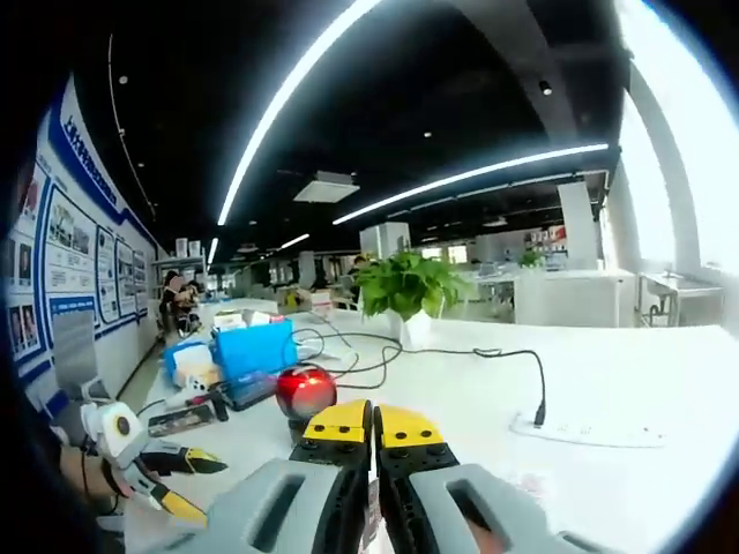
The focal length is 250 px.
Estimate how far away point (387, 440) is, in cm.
7.2
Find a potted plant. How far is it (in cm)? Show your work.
Pixel: (407, 289)
Edge pixels: (374, 262), (438, 316)
Size in the image = sqrt((438 - 374)^2 + (316 - 262)^2) = 84 px
Real size: about 25.7 cm
Distance from the camera = focal length * real size / size in the image = 250 * 25.7 / 84 = 76.5 cm
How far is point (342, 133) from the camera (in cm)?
259.5
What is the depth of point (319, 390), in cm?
30.9
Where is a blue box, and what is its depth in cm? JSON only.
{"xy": [254, 346], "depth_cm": 55.9}
